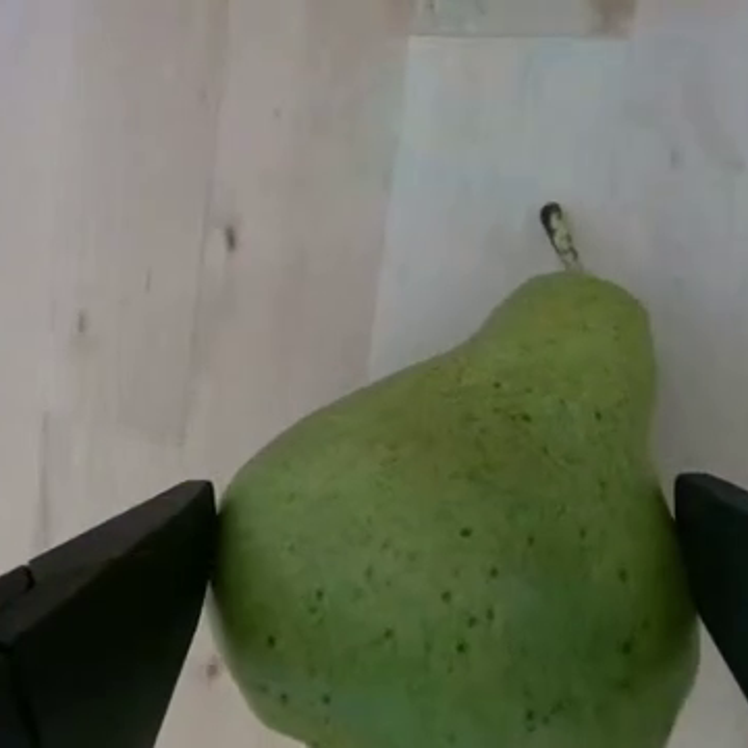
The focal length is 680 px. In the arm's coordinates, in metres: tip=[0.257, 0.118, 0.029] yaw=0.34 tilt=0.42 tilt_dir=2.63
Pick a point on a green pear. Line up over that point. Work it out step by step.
Green pear: pixel (458, 518)
Spot straight below the gripper: (439, 498)
Error right in the picture ≈ 0.007 m
Error up in the picture ≈ 0.003 m
Picture right, in the arm's axes = (cos(yaw), sin(yaw)) = (cos(0.34), sin(0.34)) = (0.943, 0.333)
Picture up, in the arm's axes = (-sin(yaw), cos(yaw)) = (-0.333, 0.943)
Move = error right * picture right + error up * picture up = 0.007 * (0.943, 0.333) + 0.003 * (-0.333, 0.943) = (0.006, 0.005) m
Goal = tip + move = (0.257, 0.118) + (0.006, 0.005) = (0.263, 0.123) m
Length of the move = sqrt(0.006^2 + 0.005^2) = 0.008 m
Already lined up (within 0.02 m)? 0.008 < 0.02, so yes
